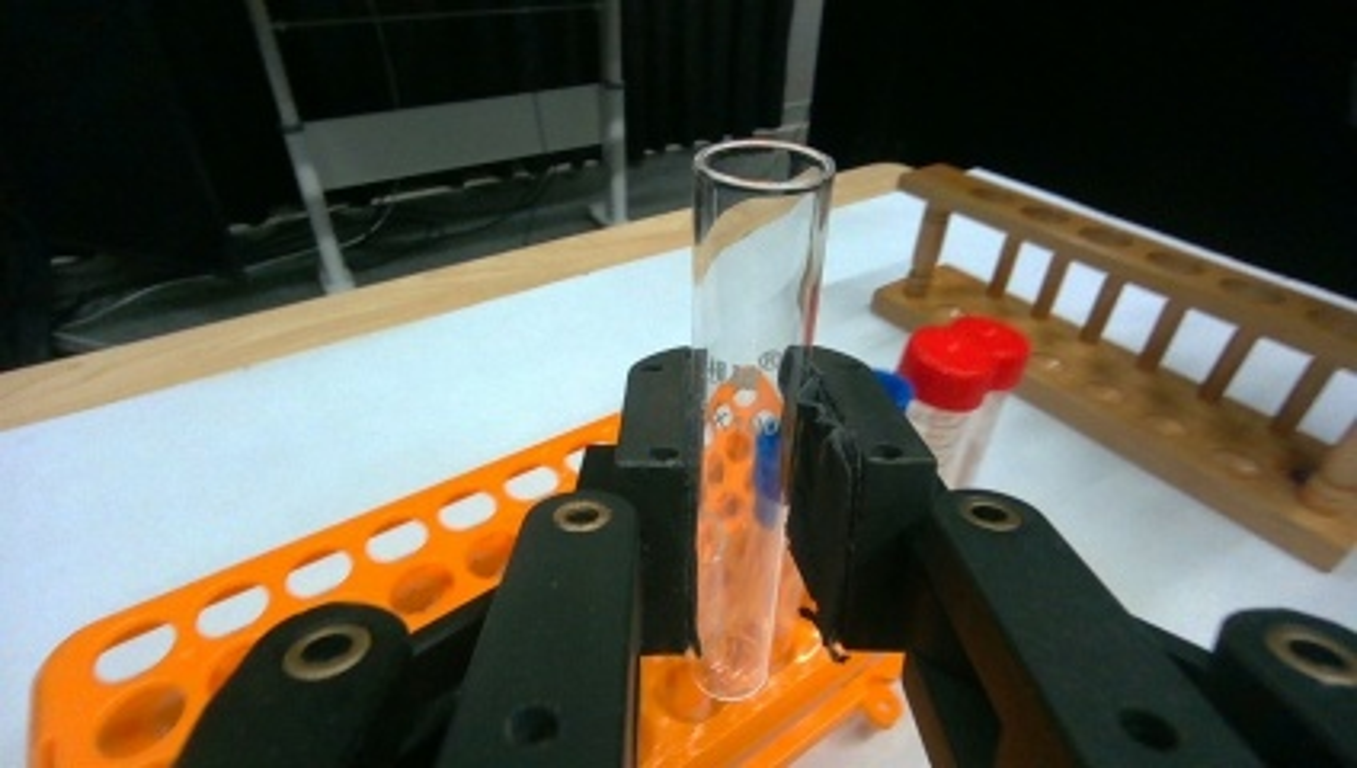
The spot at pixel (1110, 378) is 1.5 cm above the work surface.
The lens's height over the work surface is 20.8 cm.
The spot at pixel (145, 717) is 4.1 cm above the work surface.
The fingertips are 13.6 cm off the work surface.
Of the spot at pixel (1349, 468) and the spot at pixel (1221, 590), the spot at pixel (1349, 468) is higher.
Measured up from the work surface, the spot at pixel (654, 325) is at 0.0 cm.
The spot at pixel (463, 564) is 4.6 cm above the work surface.
